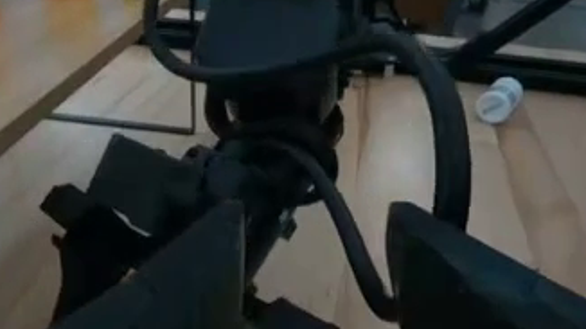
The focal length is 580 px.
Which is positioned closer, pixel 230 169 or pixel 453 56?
pixel 230 169

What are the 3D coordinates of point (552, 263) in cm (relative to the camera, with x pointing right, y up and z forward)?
(19.0, -7.2, 43.7)

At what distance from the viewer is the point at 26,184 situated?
469 mm

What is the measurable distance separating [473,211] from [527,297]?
1.426 feet

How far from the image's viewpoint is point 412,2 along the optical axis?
8.840 ft

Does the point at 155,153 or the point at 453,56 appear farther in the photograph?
the point at 453,56

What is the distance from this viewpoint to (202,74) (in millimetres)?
244

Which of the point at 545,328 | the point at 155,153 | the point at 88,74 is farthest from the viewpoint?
the point at 88,74

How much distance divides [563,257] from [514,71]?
37.0cm

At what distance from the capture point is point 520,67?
0.754 m

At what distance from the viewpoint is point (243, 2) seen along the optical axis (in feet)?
0.833

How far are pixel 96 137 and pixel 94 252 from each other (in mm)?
281

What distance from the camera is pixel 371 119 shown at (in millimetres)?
627

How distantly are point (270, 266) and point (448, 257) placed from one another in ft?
1.087

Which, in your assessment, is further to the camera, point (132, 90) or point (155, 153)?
point (132, 90)

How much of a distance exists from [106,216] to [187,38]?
52.9cm

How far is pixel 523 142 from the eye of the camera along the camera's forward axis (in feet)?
1.994

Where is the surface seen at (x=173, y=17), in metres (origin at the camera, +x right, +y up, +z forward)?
(-0.177, 0.218, 0.845)

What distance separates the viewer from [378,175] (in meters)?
0.528

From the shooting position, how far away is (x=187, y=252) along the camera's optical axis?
83 millimetres

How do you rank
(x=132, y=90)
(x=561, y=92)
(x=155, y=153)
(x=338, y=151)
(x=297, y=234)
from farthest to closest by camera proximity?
1. (x=561, y=92)
2. (x=132, y=90)
3. (x=338, y=151)
4. (x=297, y=234)
5. (x=155, y=153)

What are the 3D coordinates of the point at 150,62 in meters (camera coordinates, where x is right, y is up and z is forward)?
(-0.182, 0.131, 0.729)
